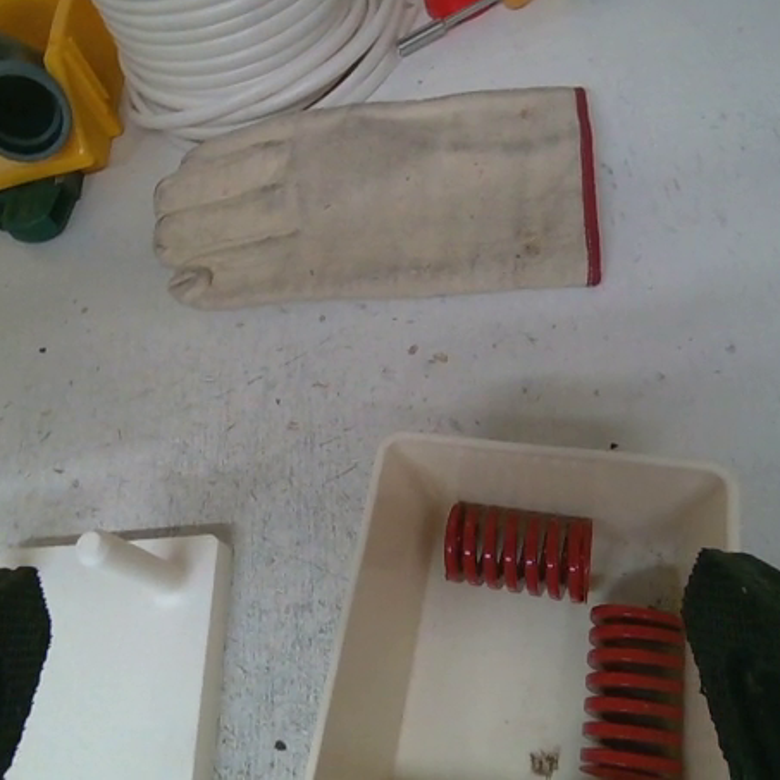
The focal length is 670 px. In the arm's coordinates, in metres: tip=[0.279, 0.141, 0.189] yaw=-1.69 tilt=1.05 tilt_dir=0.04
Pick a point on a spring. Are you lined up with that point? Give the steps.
Spring: pixel (495, 546)
Spot straight below the gripper: (490, 710)
Gap right in the picture: about 0.010 m
Gap up in the picture: about 0.051 m
Picture right, in the arm's axes = (cos(yaw), sin(yaw)) = (cos(-1.69), sin(-1.69)) = (-0.119, -0.993)
Picture up, in the arm's axes = (-sin(yaw), cos(yaw)) = (0.993, -0.119)
Move = gap right * picture right + gap up * picture up = 0.010 * (-0.119, -0.993) + 0.051 * (0.993, -0.119) = (0.049, -0.016) m
Goal = tip + move = (0.279, 0.141) + (0.049, -0.016) = (0.328, 0.125) m
Length of the move = sqrt(0.049^2 + (-0.016)^2) = 0.052 m
Lined up (within 0.02 m)? 0.052 >= 0.02, so no
